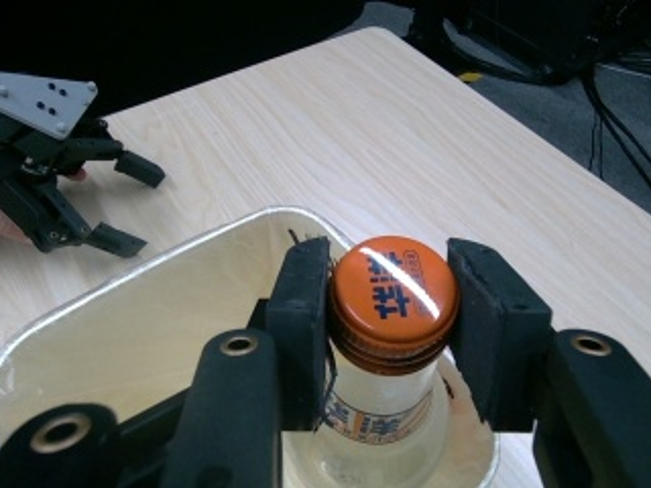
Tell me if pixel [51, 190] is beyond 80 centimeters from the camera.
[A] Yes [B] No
[B] No
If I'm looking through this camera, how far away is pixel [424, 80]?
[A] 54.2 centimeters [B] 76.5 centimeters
[A] 54.2 centimeters
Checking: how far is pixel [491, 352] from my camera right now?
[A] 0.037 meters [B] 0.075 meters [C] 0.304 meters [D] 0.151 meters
[B] 0.075 meters
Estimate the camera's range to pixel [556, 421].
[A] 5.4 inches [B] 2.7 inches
[B] 2.7 inches
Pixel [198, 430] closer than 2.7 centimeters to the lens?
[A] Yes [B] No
[B] No
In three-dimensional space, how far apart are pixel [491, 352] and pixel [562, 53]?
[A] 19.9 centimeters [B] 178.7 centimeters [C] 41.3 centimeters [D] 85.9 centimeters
[B] 178.7 centimeters
